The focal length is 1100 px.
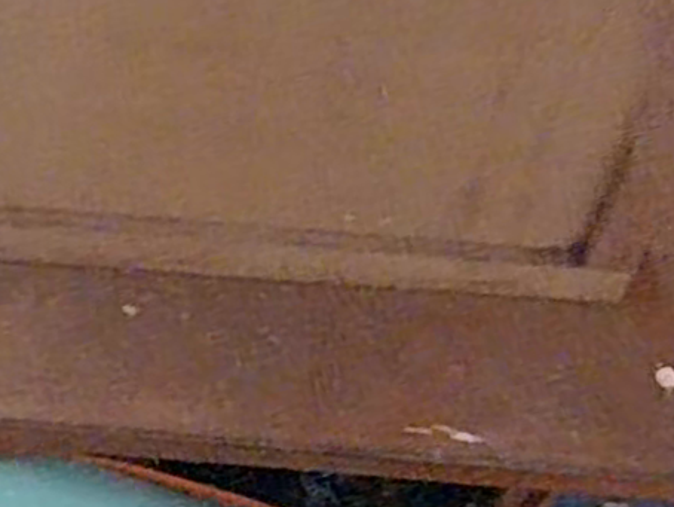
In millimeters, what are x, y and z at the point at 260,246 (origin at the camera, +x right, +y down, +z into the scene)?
(-47, -4, 679)

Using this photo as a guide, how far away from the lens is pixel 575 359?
64.2 centimetres

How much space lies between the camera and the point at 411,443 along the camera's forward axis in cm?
63.8

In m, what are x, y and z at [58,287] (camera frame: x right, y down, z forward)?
(-0.163, 0.020, 0.641)

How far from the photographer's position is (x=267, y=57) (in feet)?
2.062

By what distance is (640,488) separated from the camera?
0.640 meters

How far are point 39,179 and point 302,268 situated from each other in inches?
6.52

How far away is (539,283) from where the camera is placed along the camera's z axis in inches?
25.65

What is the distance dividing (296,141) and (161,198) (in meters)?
0.089

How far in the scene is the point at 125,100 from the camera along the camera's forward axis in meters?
0.637

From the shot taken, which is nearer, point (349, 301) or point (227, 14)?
point (227, 14)

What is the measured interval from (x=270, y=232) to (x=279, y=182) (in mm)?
34

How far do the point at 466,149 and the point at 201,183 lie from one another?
0.525ft

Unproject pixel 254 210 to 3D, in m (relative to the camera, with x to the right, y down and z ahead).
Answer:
(-0.050, -0.026, 0.671)

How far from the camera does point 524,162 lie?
0.631 metres

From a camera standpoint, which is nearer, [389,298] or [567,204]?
[567,204]

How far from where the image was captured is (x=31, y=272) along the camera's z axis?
0.645 metres

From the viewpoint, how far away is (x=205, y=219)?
0.671 m

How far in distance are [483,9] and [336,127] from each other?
0.108 metres

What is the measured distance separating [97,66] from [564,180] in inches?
10.59
